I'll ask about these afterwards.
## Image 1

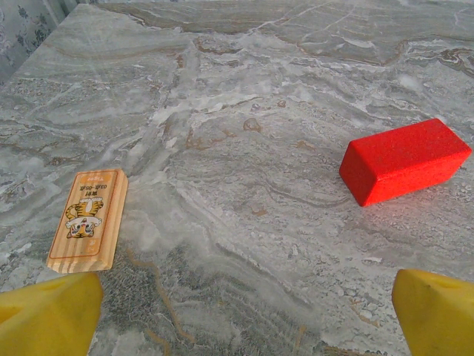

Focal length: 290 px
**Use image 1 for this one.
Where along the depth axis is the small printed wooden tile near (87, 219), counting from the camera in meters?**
Roughly 0.162m.

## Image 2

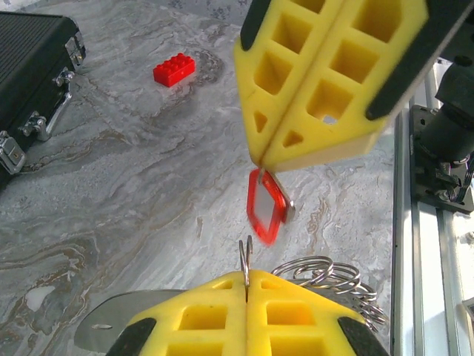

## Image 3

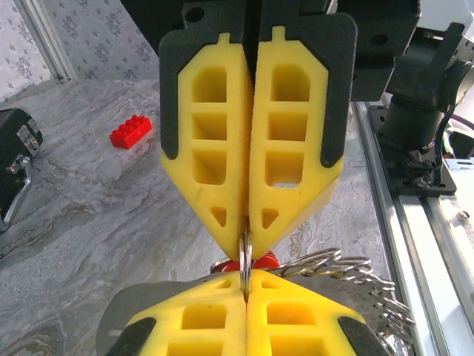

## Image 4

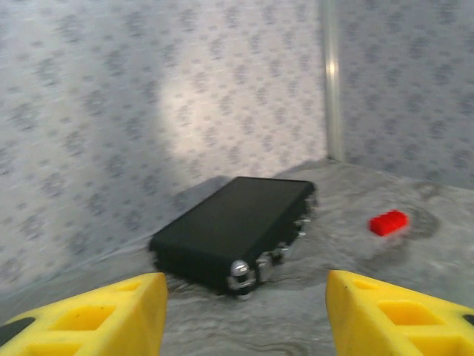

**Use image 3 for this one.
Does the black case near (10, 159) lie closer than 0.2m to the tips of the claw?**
No.

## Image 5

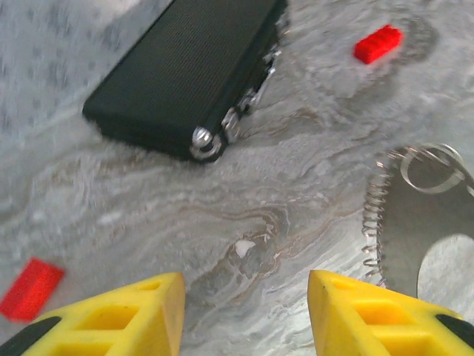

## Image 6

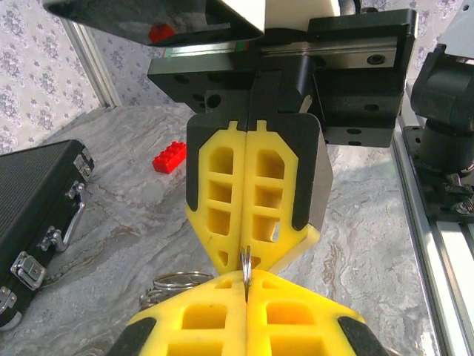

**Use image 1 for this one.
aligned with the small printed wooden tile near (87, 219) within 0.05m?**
No.

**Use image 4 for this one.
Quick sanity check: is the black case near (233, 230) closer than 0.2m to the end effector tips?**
No.

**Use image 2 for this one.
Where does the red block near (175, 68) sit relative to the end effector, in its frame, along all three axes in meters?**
0.106m left, 0.032m up and 0.402m forward in the hand's frame.

